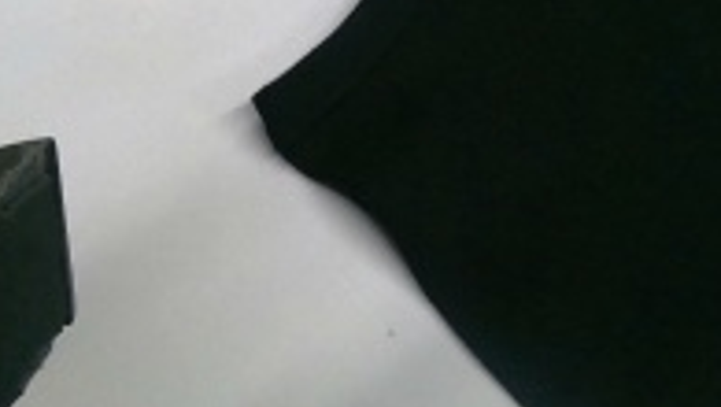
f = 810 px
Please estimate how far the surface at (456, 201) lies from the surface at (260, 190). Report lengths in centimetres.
I get 5.2 cm.
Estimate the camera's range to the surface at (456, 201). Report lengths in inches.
8.5 in or so.
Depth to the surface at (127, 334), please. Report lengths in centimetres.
Somewhere near 19.1 cm.
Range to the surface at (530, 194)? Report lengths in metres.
Maybe 0.221 m.
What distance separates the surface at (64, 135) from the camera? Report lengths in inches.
I'd say 8.5 in.
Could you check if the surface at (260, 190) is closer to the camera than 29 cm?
yes
